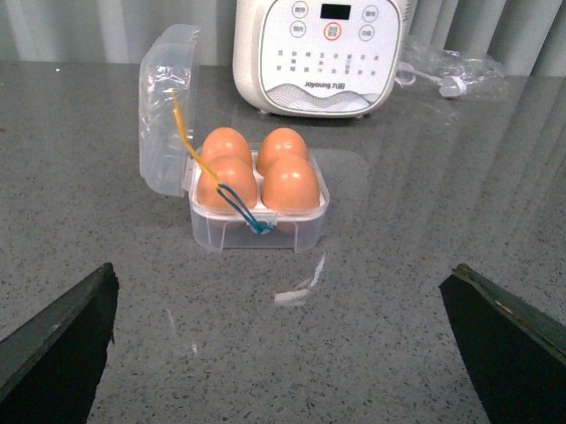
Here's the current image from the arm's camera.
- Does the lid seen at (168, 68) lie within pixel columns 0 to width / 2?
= yes
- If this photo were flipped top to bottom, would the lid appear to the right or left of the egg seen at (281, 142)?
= left
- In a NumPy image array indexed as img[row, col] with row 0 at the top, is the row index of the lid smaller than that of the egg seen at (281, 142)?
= yes
